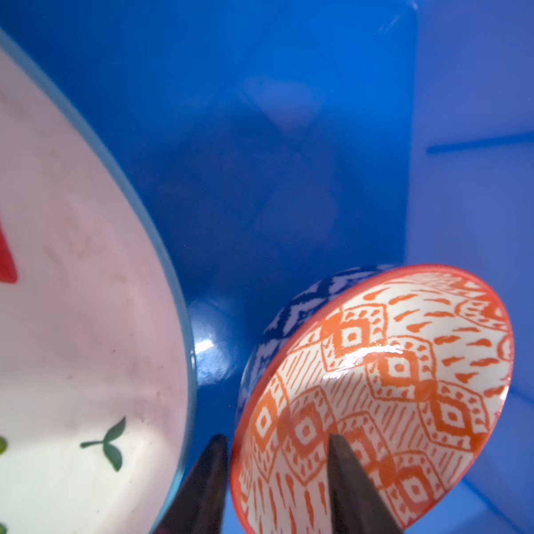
(1) Where would you grab the orange-red patterned bowl at (390, 373), its right or left side, to pull it in toward the middle of the image?
Solution: left
(2) Which half of the picture would contain the part of the orange-red patterned bowl at (390, 373), right or left, after a flip that keeps the top and bottom edges where they are?
Solution: left
